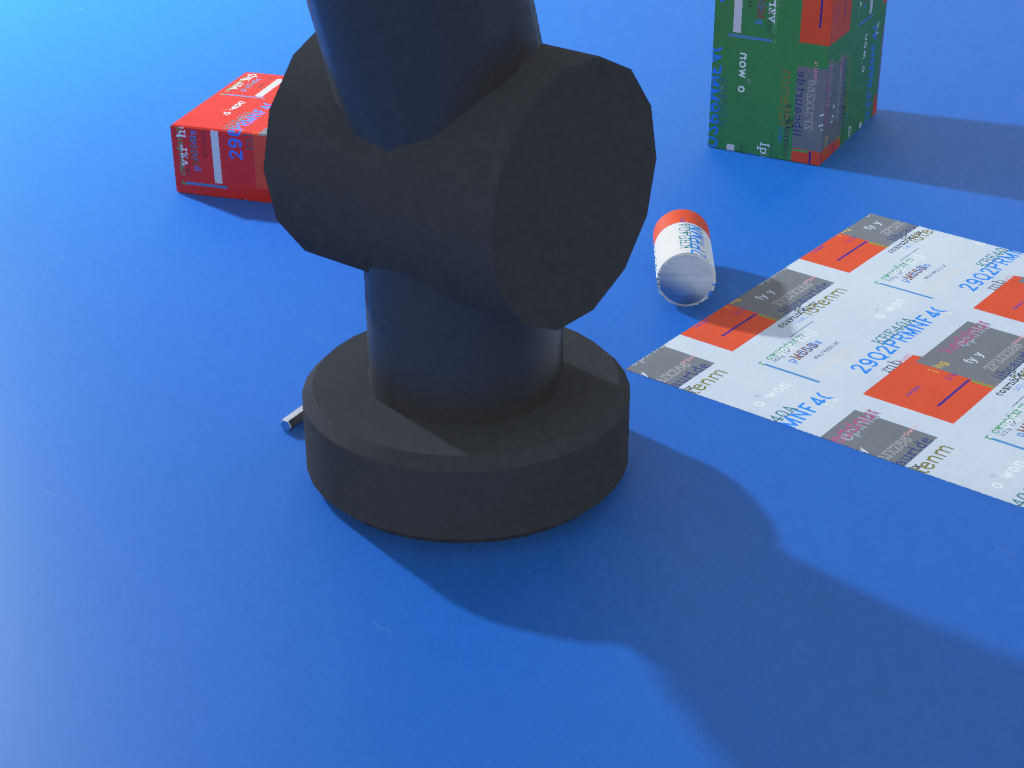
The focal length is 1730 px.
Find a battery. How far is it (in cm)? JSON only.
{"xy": [683, 258], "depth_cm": 75.3}
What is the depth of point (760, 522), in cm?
60.9
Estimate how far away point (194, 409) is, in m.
0.68
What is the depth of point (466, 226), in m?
0.54
